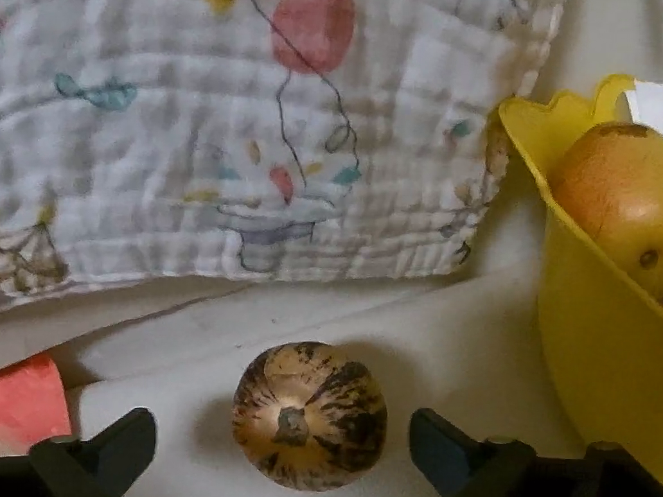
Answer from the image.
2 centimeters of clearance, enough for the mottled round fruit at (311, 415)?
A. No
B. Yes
A.

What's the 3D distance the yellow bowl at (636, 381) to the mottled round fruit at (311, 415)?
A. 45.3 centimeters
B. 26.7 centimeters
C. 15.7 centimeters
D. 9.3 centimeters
D.

